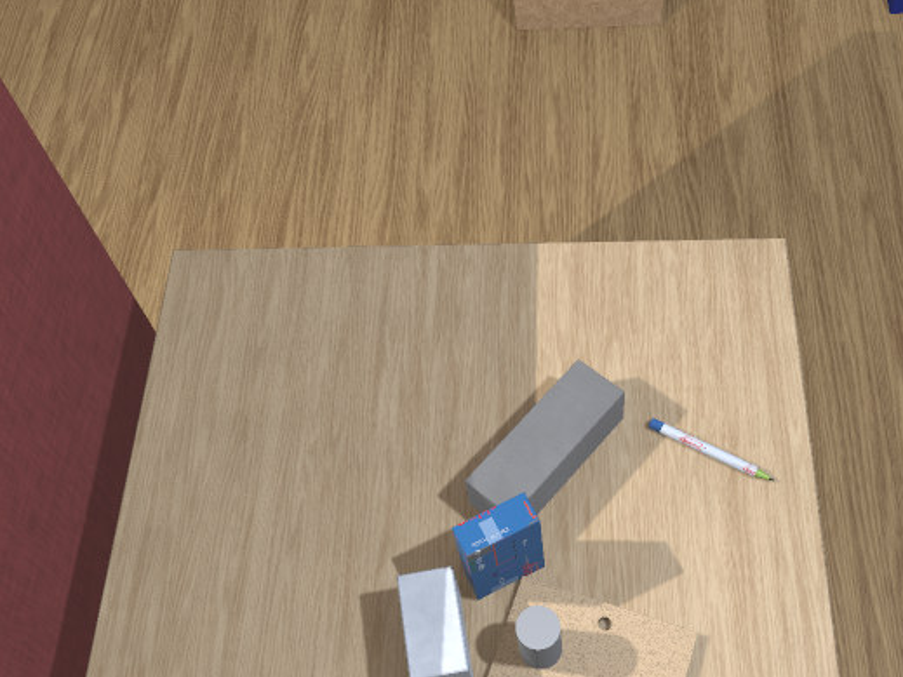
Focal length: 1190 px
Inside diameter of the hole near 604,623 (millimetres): 13 mm
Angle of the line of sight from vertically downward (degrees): 31°
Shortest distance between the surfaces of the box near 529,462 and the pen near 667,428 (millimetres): 26 mm
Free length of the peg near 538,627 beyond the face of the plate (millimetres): 61 mm
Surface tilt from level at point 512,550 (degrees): 90°
